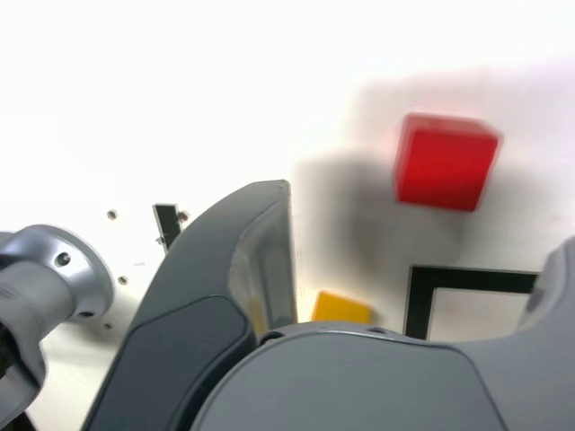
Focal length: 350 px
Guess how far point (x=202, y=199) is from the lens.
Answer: ~25.8cm
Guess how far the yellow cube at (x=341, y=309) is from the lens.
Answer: ~26.5cm
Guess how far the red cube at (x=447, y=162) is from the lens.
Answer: ~16.8cm
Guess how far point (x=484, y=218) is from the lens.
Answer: ~21.8cm
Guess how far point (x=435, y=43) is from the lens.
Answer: ~18.3cm
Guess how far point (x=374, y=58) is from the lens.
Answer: ~19.3cm
